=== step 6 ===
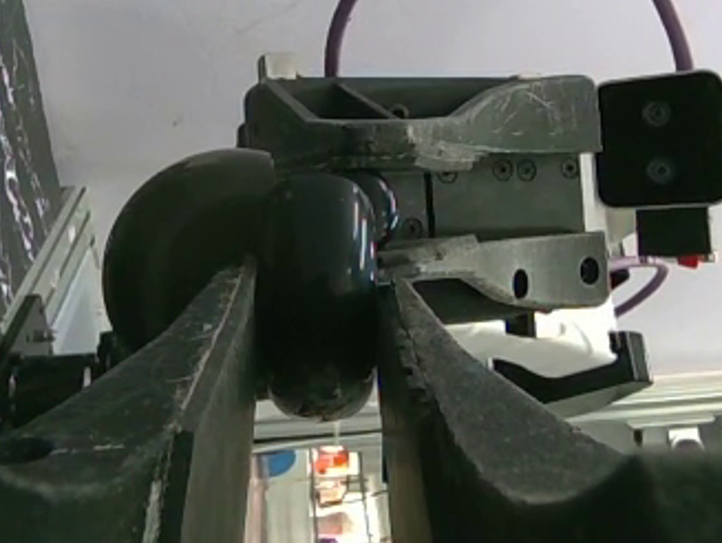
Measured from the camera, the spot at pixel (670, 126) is 27.2 centimetres away.
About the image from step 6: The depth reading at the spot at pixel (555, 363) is 52.6 centimetres.
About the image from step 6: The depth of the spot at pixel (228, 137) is 82.5 centimetres.
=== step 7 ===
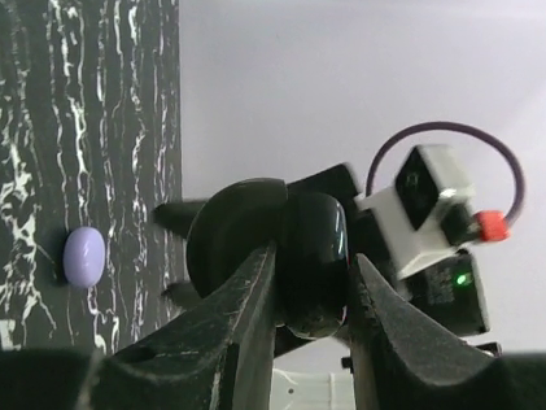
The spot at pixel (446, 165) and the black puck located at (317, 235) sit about 18.2 centimetres from each other.
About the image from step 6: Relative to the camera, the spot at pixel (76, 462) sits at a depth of 6.9 centimetres.
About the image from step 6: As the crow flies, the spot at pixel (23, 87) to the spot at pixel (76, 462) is 69.2 centimetres.
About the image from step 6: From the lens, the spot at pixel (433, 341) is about 11.5 centimetres away.
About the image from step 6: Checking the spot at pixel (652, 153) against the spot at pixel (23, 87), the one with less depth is the spot at pixel (652, 153).
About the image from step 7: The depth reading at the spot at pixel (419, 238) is 30.0 centimetres.
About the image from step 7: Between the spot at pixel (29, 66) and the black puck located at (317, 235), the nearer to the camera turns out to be the black puck located at (317, 235).
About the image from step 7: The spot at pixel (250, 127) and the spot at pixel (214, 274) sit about 71.1 centimetres from each other.
